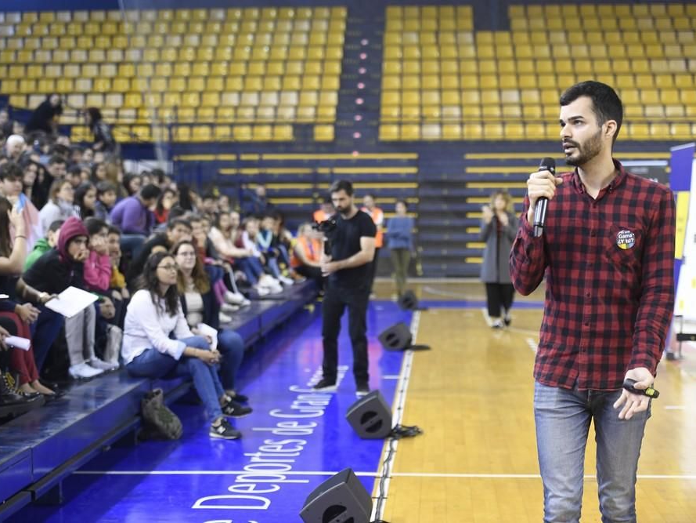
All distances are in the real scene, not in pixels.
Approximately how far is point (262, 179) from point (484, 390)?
11.4 metres

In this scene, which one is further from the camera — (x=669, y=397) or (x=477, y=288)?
(x=477, y=288)

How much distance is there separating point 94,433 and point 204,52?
54.0ft

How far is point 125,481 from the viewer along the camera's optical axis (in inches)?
208

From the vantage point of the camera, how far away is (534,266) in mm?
2757

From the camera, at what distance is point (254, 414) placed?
22.8ft

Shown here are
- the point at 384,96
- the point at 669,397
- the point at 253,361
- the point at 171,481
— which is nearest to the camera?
the point at 171,481

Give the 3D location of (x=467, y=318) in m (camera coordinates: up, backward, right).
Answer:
(-0.71, -12.41, 1.47)

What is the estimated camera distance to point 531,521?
460 cm

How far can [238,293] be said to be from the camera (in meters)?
10.6

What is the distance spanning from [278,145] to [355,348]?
38.4ft

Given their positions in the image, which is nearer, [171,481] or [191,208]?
[171,481]

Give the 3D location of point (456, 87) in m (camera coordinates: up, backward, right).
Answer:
(3.40, -19.63, 2.13)

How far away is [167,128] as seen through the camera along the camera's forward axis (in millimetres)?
18260

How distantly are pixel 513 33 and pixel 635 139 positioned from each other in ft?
14.0

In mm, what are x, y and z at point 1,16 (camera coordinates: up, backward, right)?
(4542, -18441, -6428)

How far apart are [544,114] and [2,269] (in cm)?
1450

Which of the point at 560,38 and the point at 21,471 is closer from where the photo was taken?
the point at 21,471

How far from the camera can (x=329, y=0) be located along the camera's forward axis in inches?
847

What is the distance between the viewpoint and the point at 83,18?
67.9 ft

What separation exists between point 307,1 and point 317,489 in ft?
60.0

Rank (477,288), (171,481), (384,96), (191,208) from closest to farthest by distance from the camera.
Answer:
(171,481), (191,208), (477,288), (384,96)

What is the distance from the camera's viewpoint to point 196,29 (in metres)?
21.0
